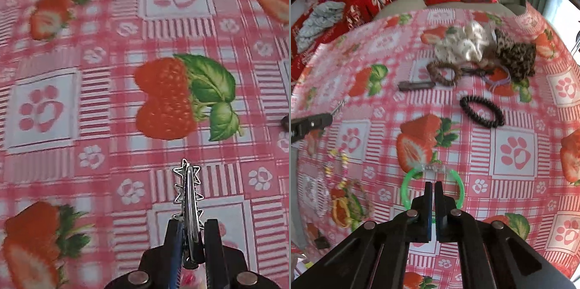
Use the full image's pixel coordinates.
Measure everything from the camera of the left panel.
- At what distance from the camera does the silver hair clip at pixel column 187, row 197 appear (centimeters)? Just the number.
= 13.3
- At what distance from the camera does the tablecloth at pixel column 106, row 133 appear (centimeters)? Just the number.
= 21.5
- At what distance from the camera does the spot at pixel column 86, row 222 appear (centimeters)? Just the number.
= 19.7
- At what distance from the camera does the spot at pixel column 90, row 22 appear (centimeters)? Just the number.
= 25.4
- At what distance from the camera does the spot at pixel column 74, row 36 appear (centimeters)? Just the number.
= 25.0
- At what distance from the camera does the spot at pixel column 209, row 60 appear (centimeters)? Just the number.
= 22.7
